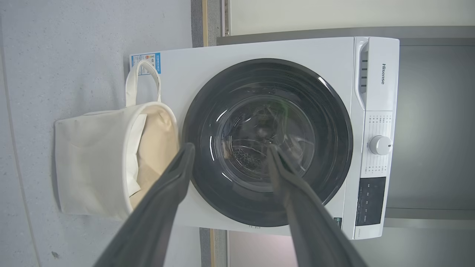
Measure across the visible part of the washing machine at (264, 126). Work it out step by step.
True size ≈ 59.0 cm
Opposite edges: (264, 42), (264, 233)
Size in pixels = 233 - 42 = 191 px
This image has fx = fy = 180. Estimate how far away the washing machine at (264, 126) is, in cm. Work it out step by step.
Distance from the camera = focal length · true size / size in pixels = 180 · 59.0 / 191 = 55.6 cm
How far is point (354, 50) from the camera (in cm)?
48.2
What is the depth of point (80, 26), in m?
0.469
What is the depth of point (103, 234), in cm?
54.4
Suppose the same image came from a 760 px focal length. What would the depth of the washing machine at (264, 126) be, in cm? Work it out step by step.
Distance from the camera = focal length · true size / size in pixels = 760 · 59.0 / 191 = 234.8 cm
